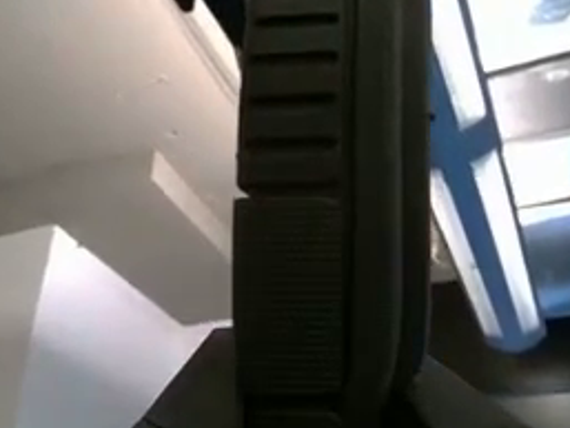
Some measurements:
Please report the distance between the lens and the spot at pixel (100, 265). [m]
3.81
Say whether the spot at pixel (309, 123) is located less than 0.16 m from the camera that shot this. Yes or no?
yes
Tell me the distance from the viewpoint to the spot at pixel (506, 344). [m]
2.84
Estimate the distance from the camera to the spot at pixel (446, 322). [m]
3.98
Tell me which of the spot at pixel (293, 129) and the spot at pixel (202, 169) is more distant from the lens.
spot at pixel (202, 169)
